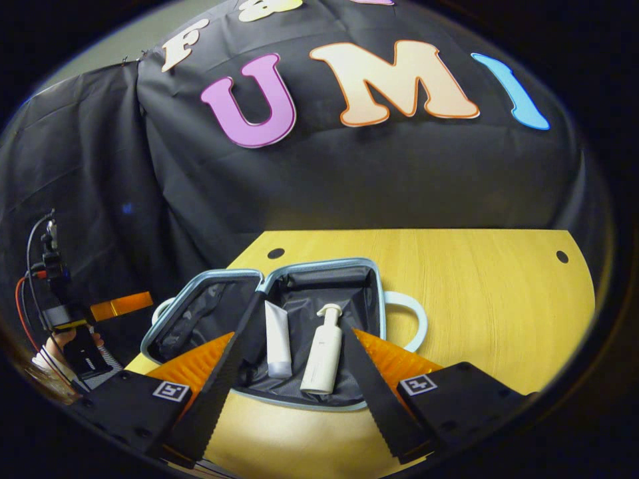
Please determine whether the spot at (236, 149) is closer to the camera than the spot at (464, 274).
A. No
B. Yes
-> A
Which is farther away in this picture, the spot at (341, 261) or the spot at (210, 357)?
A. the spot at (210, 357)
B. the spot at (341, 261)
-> B
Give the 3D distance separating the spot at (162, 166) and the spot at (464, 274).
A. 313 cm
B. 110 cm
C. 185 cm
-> B
